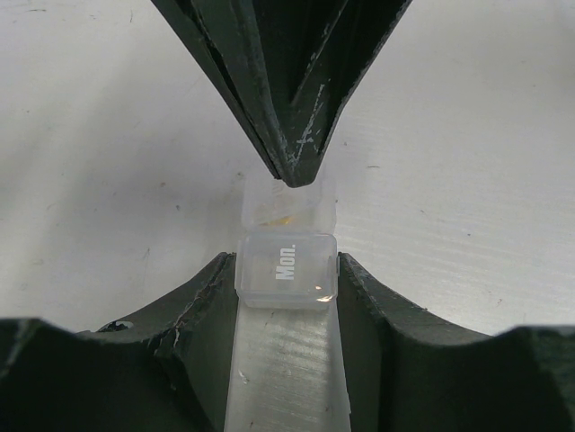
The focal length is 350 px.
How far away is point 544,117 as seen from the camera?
0.661 ft

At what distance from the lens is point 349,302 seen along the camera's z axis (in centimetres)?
11.5

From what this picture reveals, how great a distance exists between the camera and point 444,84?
0.21 metres

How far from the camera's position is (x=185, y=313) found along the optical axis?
84mm

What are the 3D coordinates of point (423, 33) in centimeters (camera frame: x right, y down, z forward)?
(9.1, -12.5, 23.5)

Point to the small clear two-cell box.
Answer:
(286, 274)

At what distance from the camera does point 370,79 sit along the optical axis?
215 millimetres

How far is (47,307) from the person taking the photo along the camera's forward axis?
0.501ft

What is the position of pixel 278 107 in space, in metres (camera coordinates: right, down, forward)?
(-0.003, -0.030, 0.093)

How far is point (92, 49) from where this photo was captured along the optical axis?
229 mm

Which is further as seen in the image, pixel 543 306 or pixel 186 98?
pixel 186 98

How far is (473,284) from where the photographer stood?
6.18 inches

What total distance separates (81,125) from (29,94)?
0.151ft

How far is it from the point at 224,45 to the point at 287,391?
12.3 centimetres

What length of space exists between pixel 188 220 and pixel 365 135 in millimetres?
106

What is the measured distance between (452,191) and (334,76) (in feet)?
0.35

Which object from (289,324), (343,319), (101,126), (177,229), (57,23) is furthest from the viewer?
(57,23)
